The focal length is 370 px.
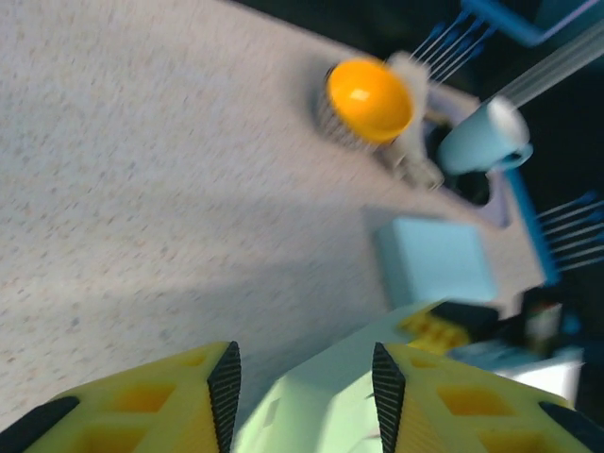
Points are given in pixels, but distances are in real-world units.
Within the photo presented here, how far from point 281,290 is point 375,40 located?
452 millimetres

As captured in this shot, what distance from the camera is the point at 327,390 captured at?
0.615 feet

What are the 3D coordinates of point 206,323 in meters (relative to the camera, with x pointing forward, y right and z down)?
(0.313, -0.082, 0.083)

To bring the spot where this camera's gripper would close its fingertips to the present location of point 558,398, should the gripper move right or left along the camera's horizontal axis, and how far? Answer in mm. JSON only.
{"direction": "right", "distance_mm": 43}

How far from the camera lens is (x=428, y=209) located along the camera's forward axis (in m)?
0.539

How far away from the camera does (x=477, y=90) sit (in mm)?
760

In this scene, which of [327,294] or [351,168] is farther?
[351,168]

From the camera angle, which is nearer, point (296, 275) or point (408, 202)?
point (296, 275)

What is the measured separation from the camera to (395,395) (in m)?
0.073

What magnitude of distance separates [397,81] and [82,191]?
14.51 inches

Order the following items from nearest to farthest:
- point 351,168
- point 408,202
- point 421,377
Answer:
point 421,377 < point 351,168 < point 408,202

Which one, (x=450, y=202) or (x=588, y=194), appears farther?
(x=588, y=194)

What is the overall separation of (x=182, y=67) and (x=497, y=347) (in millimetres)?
394

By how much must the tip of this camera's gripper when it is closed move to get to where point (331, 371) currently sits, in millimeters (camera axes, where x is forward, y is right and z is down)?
(114, 16, 48)

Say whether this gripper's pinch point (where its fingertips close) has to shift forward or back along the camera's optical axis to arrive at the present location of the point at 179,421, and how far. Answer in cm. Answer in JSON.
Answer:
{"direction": "back", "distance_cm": 3.7}

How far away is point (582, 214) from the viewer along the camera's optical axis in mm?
663

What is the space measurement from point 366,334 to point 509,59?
67.6 cm

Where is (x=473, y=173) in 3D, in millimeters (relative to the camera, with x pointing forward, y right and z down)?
(603, 283, -87)

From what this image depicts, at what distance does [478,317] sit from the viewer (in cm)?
23.0

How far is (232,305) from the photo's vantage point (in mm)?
332

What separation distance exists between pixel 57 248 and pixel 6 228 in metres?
0.035

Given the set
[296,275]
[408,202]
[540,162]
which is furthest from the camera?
[540,162]

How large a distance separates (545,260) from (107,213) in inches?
29.20

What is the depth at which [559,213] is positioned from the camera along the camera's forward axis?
69.5 centimetres

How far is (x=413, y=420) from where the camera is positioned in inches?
2.46

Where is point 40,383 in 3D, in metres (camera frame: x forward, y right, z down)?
(0.242, -0.174, 0.105)

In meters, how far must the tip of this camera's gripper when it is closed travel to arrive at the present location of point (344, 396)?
0.112
